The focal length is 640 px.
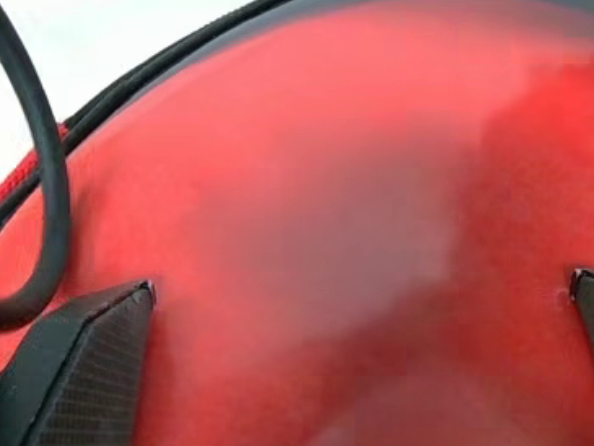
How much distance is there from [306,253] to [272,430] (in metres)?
0.03

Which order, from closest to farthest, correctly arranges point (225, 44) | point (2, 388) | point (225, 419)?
point (2, 388) < point (225, 419) < point (225, 44)

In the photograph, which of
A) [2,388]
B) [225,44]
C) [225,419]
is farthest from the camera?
[225,44]

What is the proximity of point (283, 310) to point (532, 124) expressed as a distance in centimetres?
5.9

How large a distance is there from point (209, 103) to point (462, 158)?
0.165ft

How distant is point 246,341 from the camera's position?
0.10 m

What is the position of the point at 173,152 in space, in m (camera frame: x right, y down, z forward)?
(-0.023, -0.013, 0.121)

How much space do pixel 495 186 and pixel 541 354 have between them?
3.2 cm

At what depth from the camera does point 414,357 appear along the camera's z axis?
99 millimetres

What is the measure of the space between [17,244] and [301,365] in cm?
5.6

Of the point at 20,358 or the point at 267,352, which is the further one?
the point at 267,352

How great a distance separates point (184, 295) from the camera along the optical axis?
10.7 centimetres

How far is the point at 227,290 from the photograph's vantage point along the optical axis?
107mm

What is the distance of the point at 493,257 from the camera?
10.7cm

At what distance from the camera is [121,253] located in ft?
0.36

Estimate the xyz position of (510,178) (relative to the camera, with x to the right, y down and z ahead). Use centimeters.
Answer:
(3.8, -0.8, 11.5)

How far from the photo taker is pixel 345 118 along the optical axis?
4.90 inches

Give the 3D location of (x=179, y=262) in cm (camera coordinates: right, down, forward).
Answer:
(-2.0, 0.7, 11.0)

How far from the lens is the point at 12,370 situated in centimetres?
6.9

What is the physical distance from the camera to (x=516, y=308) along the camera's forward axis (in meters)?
0.10

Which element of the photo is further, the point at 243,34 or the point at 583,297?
the point at 243,34
